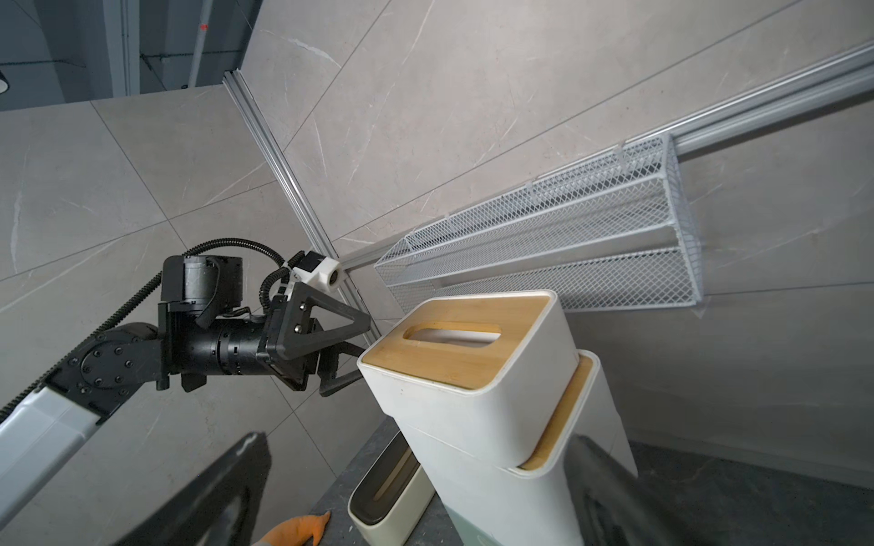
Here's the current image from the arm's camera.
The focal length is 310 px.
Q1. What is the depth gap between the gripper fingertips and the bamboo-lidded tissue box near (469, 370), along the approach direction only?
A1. Roughly 0.102 metres.

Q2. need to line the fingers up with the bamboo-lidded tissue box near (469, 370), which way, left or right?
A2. Right.

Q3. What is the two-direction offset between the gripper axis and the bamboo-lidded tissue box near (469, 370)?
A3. Right 0.032 metres and down 0.065 metres.

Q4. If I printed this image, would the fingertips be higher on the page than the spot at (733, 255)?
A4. No.

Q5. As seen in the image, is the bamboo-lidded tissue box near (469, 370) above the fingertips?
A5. Yes.

